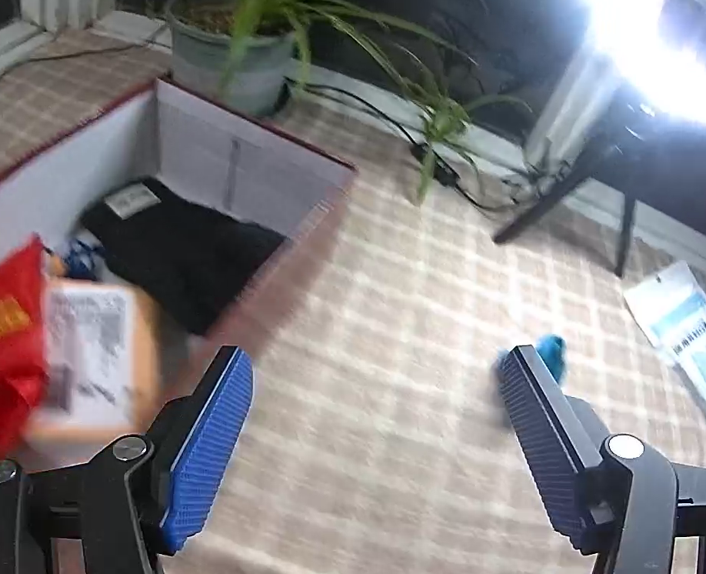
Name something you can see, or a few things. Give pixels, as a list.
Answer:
- red box (309, 219)

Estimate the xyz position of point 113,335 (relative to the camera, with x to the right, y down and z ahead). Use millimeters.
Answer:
(-142, 32, 255)

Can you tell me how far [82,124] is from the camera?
0.282 metres

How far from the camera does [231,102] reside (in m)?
0.443

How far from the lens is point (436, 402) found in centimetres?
34.1

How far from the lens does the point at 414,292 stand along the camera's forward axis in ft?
1.324

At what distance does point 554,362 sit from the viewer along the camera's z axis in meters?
0.358

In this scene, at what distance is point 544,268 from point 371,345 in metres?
0.226

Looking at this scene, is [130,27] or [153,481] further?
[130,27]

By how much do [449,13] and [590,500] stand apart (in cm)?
54.1

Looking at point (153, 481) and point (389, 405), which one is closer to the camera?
point (153, 481)

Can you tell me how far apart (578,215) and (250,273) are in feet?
1.448

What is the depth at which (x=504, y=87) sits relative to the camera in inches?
20.68

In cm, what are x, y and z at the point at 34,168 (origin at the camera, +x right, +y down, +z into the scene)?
(-21.4, -7.1, 25.8)

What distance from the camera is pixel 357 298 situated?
38.4 centimetres

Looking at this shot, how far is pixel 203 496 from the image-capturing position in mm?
84

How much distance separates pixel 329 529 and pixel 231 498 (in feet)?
0.203

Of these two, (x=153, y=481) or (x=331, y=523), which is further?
(x=331, y=523)
